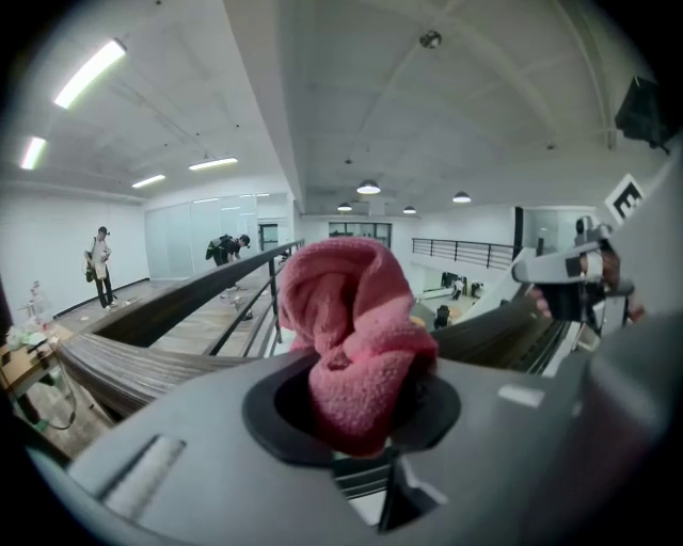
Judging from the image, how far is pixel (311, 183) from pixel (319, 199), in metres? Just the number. 1.10
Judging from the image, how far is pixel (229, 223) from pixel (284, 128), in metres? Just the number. 3.71
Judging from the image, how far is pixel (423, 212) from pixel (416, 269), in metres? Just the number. 3.25
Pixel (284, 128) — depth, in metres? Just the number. 1.16
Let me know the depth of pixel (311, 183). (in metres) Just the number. 5.94
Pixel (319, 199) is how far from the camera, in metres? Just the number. 6.99
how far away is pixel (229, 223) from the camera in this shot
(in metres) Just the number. 3.83
